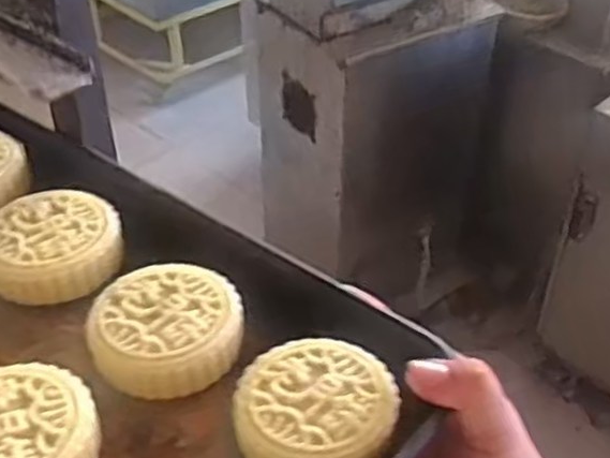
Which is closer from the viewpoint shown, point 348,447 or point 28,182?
point 348,447

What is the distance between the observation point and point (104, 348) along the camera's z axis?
390mm

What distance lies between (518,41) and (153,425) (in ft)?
4.942

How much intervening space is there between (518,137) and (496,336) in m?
0.665

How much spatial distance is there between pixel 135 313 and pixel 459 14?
1.298 m

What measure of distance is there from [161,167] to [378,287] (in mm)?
1207

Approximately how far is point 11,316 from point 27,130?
0.144 m

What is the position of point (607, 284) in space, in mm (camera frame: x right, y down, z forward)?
(716, 133, 1760)

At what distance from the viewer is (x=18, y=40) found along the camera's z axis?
49.4 cm

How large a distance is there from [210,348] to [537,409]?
163.0cm

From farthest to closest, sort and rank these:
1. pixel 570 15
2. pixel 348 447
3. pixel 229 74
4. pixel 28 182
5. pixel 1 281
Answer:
pixel 229 74
pixel 570 15
pixel 28 182
pixel 1 281
pixel 348 447

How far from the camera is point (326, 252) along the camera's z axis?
174.5 centimetres

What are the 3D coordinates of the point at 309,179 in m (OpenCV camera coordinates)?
(0.017, -0.107, 1.708)

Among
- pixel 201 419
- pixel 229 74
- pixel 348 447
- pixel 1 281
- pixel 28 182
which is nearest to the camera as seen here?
pixel 348 447

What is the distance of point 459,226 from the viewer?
7.079ft

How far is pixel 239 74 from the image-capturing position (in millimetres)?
2804

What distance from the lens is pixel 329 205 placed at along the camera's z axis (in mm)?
1696

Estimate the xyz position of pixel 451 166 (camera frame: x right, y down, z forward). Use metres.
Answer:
(0.399, -0.167, 2.065)

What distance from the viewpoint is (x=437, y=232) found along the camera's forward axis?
7.174 ft

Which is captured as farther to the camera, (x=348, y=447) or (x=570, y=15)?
(x=570, y=15)

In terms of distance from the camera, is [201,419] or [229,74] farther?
[229,74]

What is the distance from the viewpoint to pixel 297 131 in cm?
169.4

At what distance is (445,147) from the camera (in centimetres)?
204.2
